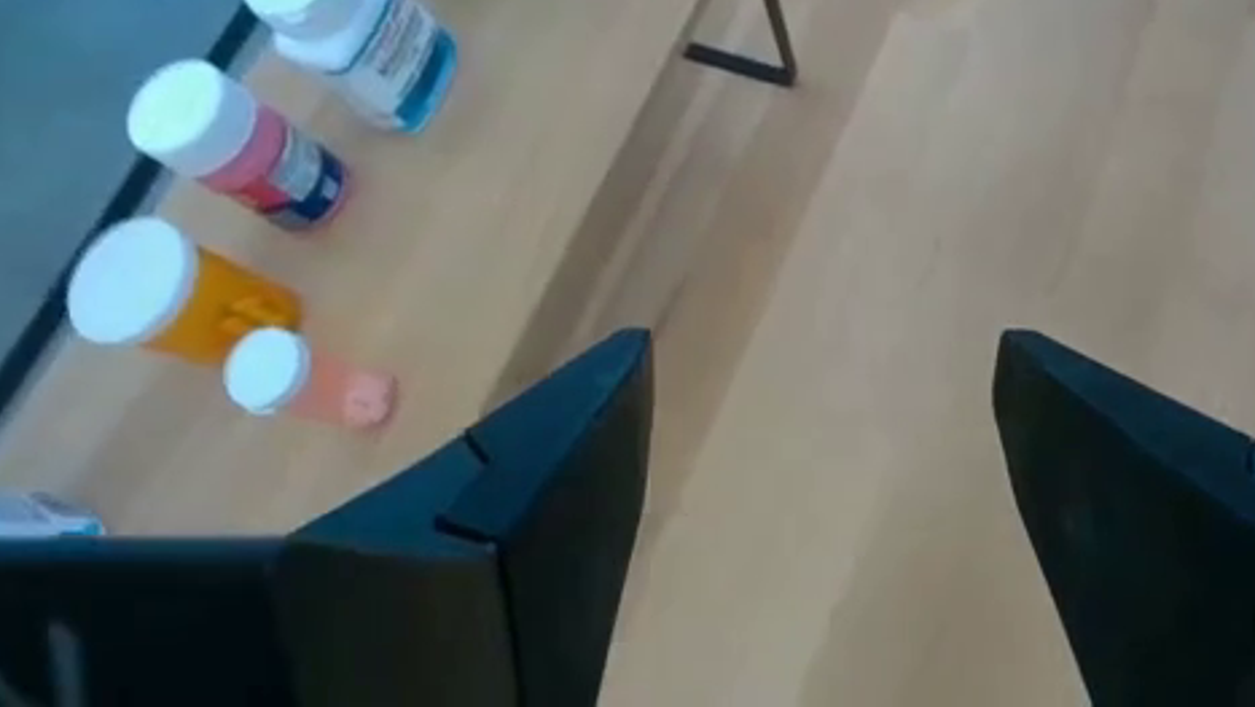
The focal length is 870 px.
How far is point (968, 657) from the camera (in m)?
0.394
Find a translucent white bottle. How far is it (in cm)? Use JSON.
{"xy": [350, 22], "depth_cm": 32.5}
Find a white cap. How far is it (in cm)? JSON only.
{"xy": [130, 286], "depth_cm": 29.5}
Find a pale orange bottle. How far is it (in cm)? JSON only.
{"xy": [286, 380], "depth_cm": 27.6}
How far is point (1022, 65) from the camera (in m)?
0.501
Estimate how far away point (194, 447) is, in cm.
33.9
